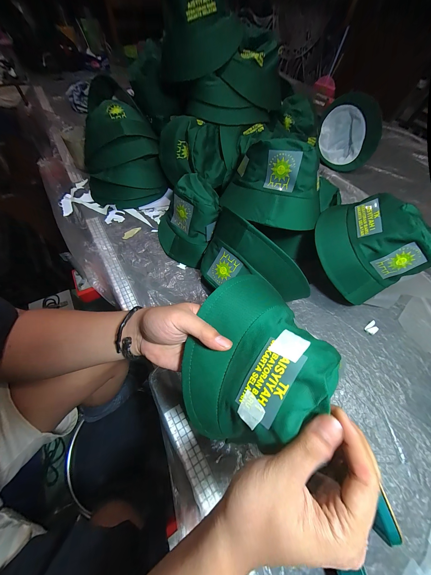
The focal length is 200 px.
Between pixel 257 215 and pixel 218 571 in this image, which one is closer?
pixel 218 571

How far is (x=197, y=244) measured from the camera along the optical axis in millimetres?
447

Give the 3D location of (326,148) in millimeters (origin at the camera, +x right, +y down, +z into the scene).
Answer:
(427, -533, 772)

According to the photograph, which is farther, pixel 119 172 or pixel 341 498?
pixel 119 172

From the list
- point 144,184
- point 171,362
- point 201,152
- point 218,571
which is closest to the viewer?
point 218,571

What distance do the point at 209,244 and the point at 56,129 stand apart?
0.86m

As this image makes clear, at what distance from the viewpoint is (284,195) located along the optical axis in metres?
0.39

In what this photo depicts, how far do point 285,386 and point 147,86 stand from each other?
2.858 feet

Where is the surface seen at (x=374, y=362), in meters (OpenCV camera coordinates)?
(0.314, 0.147, 0.397)

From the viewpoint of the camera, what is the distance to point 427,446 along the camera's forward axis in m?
0.33

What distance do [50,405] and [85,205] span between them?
0.49 metres

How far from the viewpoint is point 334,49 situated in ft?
5.77

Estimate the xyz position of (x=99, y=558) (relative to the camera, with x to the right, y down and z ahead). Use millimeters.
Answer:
(-142, 332, 247)

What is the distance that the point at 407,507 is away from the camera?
29.1cm

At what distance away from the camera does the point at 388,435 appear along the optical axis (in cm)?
33.5

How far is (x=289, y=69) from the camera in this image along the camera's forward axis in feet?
6.06

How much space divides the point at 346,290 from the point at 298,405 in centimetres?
31.7

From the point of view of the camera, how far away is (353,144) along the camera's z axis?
0.77 metres

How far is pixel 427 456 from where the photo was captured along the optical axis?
326mm

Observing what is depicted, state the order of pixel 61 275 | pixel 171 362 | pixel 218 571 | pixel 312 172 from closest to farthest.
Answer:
pixel 218 571 < pixel 171 362 < pixel 312 172 < pixel 61 275

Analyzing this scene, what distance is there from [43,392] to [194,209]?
0.40 meters

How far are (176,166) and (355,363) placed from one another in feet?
2.01

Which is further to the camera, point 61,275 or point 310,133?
point 61,275
